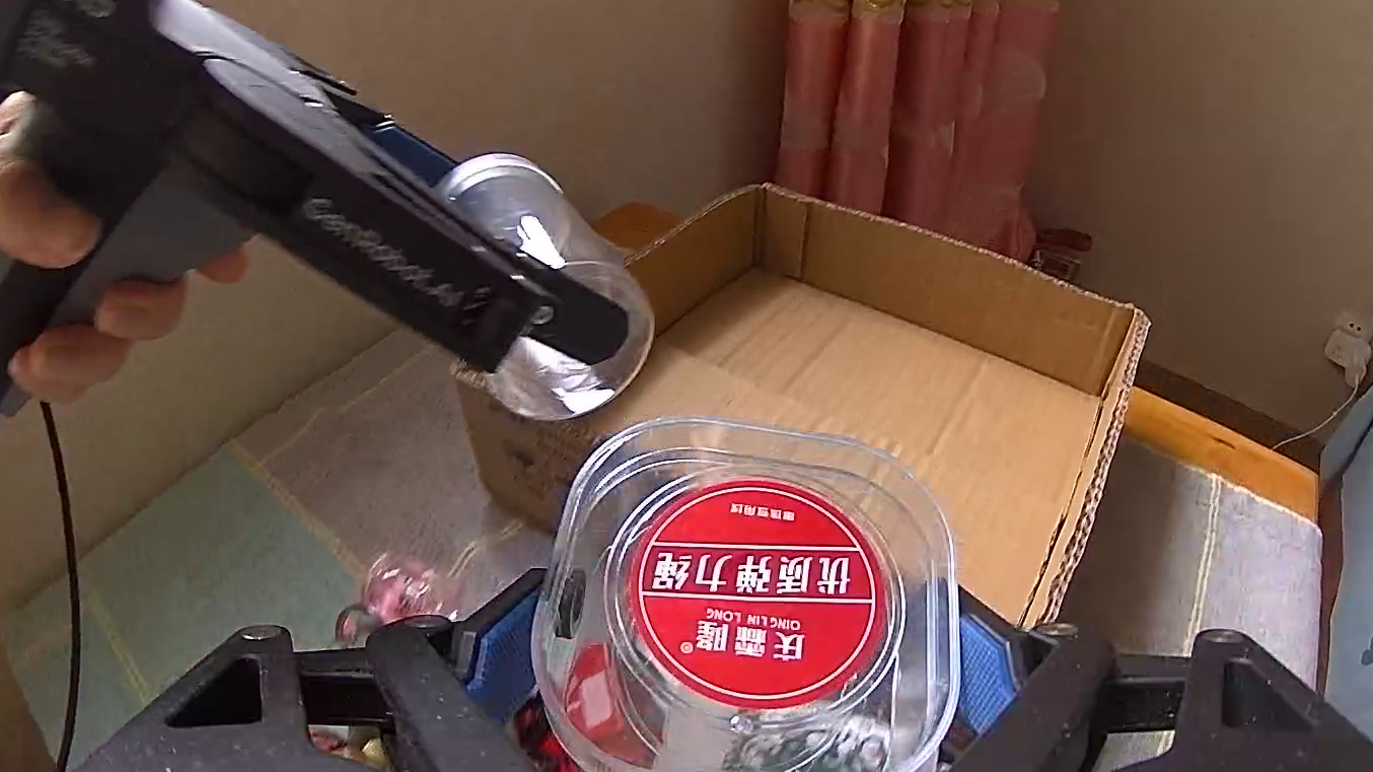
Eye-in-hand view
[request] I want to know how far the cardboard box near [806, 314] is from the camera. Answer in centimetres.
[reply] 45.6 centimetres.
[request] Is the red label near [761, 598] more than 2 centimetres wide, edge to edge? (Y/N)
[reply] Y
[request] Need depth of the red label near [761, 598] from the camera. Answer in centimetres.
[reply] Its depth is about 11.4 centimetres.
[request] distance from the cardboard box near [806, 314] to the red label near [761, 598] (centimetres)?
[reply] Roughly 35.4 centimetres.
